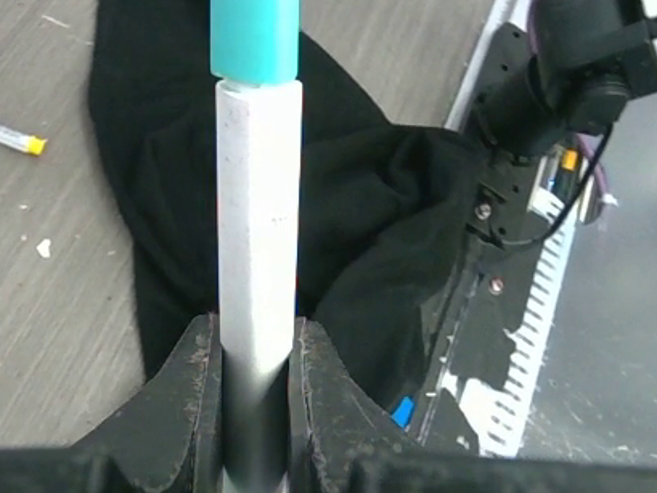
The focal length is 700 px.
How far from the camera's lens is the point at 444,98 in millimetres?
547

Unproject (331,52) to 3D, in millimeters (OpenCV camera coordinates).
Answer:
(1, -143, 514)

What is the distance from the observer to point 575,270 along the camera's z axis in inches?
21.21

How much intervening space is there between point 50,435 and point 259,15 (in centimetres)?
31.7

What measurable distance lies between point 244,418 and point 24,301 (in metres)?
0.29

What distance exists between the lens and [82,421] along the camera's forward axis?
0.36m

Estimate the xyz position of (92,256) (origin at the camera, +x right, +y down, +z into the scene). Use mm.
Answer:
(-136, 6, 387)

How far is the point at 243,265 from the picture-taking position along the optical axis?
0.351ft

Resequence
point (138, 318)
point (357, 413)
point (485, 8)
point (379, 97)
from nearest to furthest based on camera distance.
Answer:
1. point (357, 413)
2. point (138, 318)
3. point (379, 97)
4. point (485, 8)

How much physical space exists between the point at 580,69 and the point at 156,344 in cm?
29.7

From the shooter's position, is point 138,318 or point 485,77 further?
point 485,77

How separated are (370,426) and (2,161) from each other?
35.9 centimetres

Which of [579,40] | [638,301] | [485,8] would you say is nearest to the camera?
[579,40]

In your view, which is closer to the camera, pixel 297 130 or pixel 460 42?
pixel 297 130

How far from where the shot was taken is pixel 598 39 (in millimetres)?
424

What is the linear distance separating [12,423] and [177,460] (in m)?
0.31

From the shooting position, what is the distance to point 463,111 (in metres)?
0.55

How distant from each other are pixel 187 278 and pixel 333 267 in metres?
0.08

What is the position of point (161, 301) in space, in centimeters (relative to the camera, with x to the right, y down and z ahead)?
(-9.5, 3.1, 38.4)

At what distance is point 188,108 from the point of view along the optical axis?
42.8cm

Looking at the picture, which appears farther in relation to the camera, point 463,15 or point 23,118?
point 463,15

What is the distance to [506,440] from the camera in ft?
1.51

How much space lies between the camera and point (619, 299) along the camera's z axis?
547 millimetres
